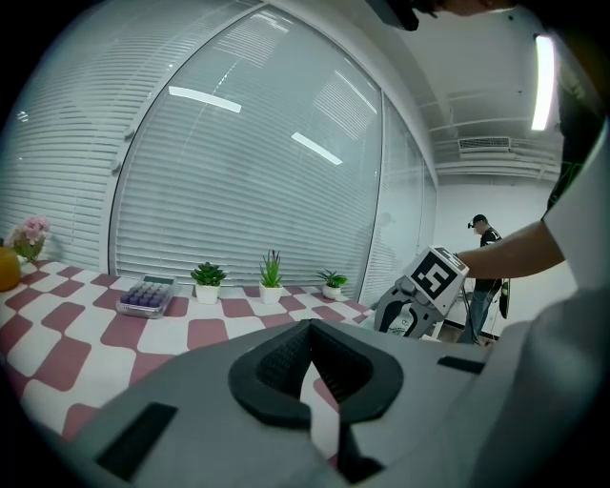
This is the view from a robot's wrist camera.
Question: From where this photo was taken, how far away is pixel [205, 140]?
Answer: 311 millimeters from the camera.

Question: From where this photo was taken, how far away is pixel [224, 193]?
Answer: 375 millimeters from the camera.

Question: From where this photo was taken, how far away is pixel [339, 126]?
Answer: 564 millimeters from the camera.

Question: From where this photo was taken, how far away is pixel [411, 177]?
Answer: 1112 millimeters from the camera.

